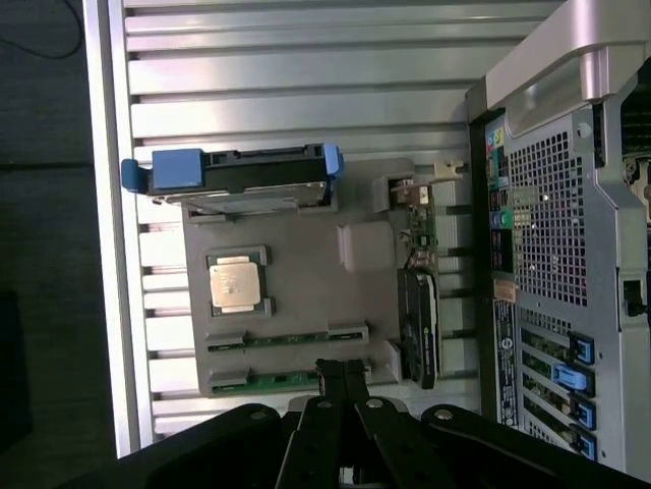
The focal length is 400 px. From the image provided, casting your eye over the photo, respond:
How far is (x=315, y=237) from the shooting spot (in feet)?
1.218

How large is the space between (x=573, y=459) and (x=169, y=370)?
365 mm

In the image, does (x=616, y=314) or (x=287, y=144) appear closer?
(x=616, y=314)

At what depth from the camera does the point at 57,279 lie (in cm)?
120.7

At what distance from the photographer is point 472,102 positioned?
0.353 meters

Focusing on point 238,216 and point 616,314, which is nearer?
point 616,314

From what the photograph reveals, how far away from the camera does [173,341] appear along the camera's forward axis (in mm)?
377

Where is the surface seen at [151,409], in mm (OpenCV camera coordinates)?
(-165, 152, 378)

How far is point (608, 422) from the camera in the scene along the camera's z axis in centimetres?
22.9

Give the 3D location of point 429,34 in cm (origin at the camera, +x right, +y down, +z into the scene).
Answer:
(10.0, -20.5, 37.8)

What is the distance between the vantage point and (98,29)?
1.201 ft

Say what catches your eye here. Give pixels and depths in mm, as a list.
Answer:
- upright blue-labelled hard drive (239,172): 221 mm
- processor chip (236,280): 356 mm
- grey holder (306,275): 371 mm
- ram (268,382): 360 mm
- matching green stick (290,337): 365 mm

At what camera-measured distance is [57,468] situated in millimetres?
1222

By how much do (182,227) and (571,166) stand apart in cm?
31.4

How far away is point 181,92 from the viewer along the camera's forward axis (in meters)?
0.372

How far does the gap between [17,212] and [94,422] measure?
681 mm

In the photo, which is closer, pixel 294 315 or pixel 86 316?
pixel 294 315

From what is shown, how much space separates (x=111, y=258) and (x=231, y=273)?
11.9cm
